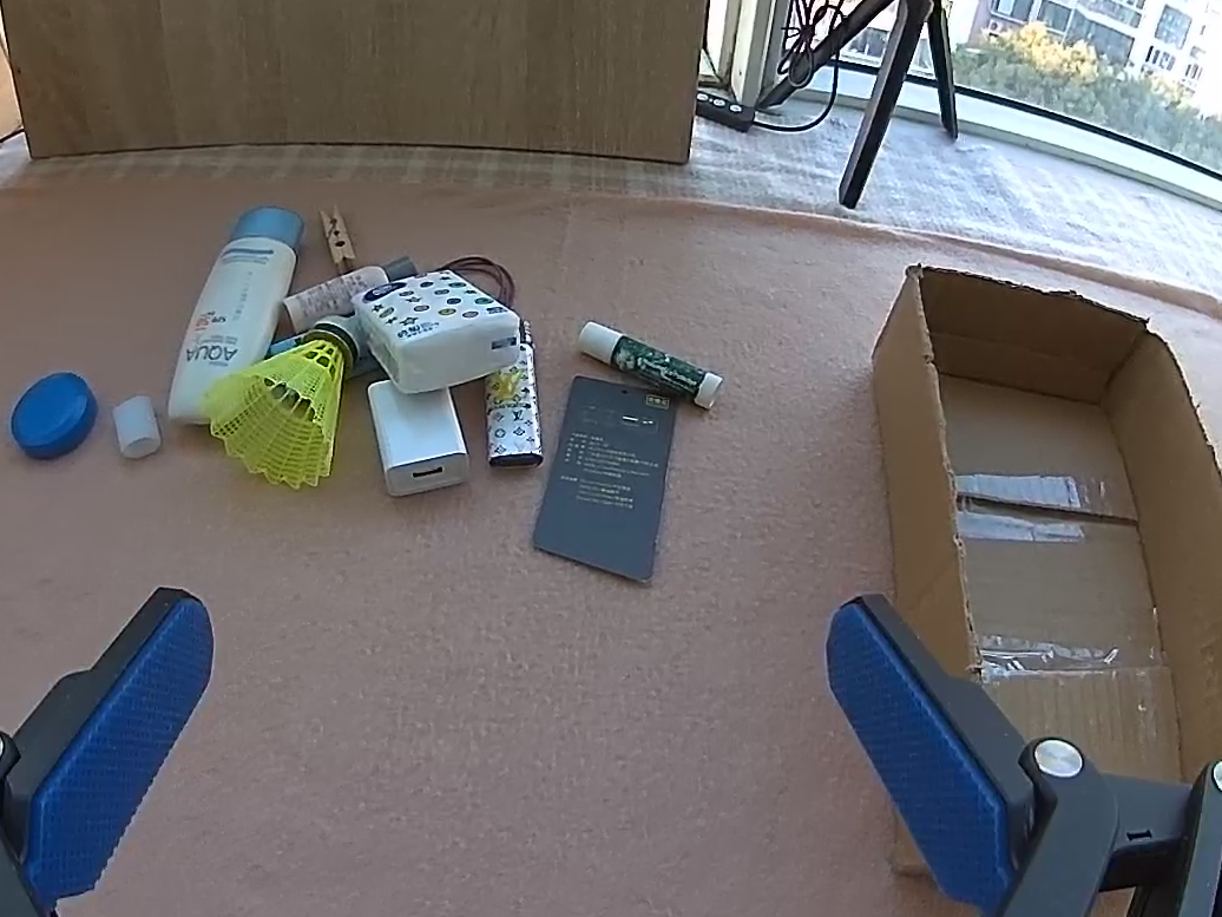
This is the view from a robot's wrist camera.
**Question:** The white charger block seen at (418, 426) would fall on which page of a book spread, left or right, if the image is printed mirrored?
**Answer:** right

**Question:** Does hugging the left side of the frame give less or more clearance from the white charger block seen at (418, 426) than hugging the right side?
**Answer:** less

